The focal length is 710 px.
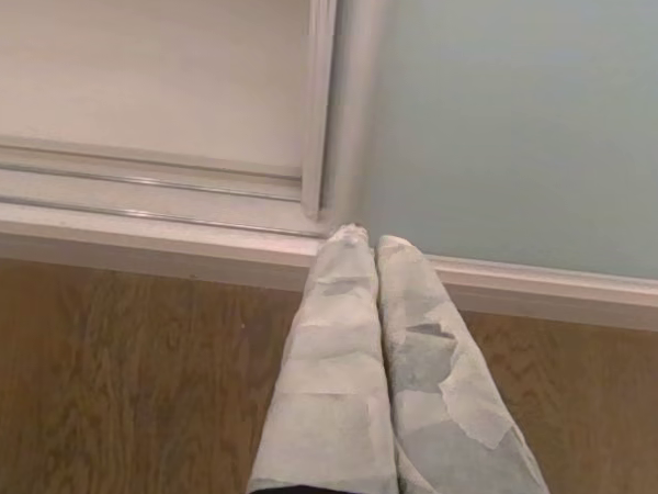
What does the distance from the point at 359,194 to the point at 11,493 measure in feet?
1.43

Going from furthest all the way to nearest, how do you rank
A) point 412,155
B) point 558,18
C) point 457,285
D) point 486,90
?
point 457,285 → point 412,155 → point 486,90 → point 558,18

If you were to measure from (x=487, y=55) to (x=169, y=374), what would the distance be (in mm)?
430

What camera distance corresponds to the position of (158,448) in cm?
67.9

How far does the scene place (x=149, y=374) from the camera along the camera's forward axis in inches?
28.10

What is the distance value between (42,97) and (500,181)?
1.631 ft

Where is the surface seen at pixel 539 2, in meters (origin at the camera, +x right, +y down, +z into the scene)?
(0.140, -0.163, 0.489)

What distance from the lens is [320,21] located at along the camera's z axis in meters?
0.51

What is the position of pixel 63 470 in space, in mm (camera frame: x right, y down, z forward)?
(-257, 215, 661)

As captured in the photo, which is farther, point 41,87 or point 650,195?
point 41,87

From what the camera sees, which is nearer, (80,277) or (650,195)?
(650,195)

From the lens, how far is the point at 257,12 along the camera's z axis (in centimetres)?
85.5

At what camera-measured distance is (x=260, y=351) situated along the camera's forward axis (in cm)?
73.5

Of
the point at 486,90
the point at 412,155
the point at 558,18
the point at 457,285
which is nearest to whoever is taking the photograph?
the point at 558,18

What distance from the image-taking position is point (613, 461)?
0.71m

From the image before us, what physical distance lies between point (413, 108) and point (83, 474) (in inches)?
17.94

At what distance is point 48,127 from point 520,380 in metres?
0.57

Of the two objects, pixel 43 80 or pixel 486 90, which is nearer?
pixel 486 90

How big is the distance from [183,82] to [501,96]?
1.263 feet

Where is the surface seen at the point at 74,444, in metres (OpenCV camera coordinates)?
(-0.250, 0.193, 0.674)

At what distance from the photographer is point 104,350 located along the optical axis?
723 mm

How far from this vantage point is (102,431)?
0.68 meters

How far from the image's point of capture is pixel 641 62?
1.671 ft
